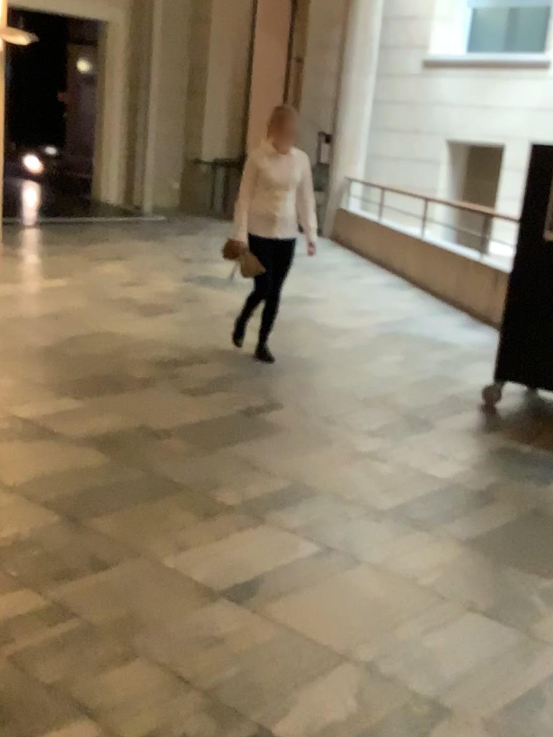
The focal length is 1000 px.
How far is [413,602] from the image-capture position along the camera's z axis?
335 cm

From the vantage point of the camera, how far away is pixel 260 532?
12.5 ft

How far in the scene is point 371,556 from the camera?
369 cm

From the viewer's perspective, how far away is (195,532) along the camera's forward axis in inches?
147

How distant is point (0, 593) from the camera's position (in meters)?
3.11

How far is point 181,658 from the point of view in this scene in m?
2.84

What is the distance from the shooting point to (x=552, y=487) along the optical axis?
4.66 meters

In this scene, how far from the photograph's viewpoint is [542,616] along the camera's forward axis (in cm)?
335

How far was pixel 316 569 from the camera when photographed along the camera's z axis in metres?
3.52
